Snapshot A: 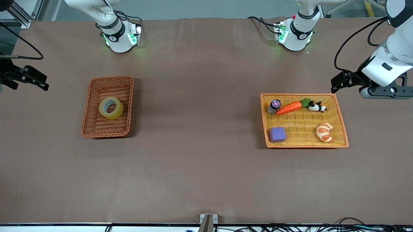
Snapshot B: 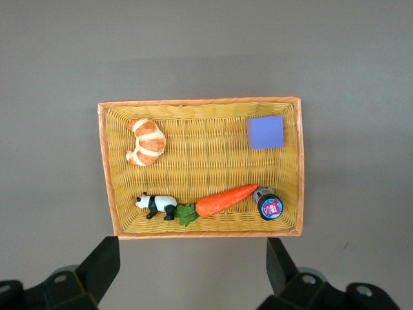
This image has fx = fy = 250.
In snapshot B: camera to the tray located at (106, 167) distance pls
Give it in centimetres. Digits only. 49.8
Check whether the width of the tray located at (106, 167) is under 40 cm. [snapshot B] yep
